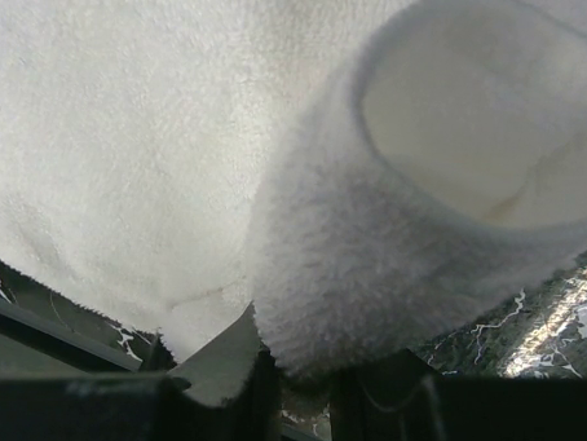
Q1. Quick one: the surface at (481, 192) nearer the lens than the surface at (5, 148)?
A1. yes

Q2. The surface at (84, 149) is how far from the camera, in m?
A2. I'd estimate 0.146 m.

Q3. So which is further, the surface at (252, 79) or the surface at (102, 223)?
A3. the surface at (102, 223)

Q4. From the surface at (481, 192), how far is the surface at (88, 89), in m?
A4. Somewhere around 0.100 m.

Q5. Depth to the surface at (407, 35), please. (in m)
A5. The camera is 0.098 m from the surface at (407, 35).

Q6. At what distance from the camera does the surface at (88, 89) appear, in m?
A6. Roughly 0.132 m from the viewpoint.

